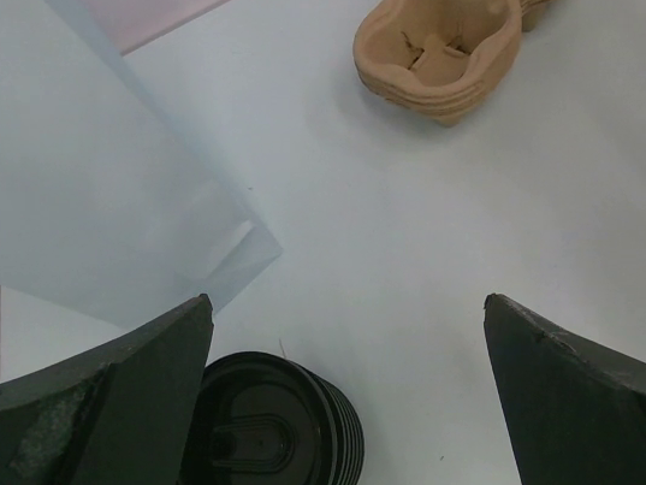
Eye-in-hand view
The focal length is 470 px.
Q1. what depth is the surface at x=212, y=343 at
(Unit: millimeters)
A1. 349 mm.

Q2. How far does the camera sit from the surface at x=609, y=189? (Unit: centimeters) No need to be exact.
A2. 30 cm.

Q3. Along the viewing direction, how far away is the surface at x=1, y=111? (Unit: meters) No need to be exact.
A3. 0.18 m.

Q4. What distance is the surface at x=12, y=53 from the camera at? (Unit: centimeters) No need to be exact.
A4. 17 cm.

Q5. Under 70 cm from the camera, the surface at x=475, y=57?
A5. Yep.

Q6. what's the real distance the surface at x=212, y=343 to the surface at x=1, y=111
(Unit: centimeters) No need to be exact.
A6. 21 cm.

